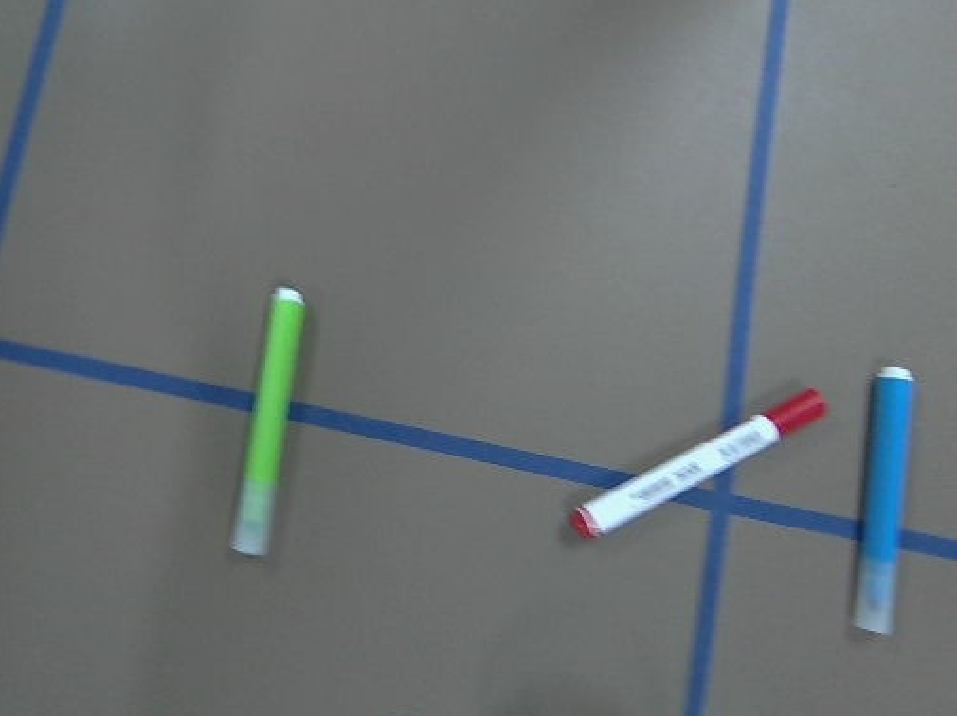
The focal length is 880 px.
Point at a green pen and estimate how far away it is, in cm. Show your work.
Pixel: (271, 404)
Endpoints: (248, 554), (289, 289)
Span in the image = sqrt((289 - 248)^2 + (554 - 289)^2) = 268 px
Physical span: about 13.4 cm
Distance from the camera = focal length * physical span / span in the image = 880 * 13.4 / 268 = 44.0 cm
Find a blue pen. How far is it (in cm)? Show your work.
Pixel: (895, 381)
Endpoints: (871, 629), (896, 368)
Span in the image = sqrt((896 - 871)^2 + (629 - 368)^2) = 262 px
Physical span: about 13.2 cm
Distance from the camera = focal length * physical span / span in the image = 880 * 13.2 / 262 = 44.3 cm
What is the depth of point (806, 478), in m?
0.452
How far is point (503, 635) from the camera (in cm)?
43.6
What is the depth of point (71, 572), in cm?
43.6
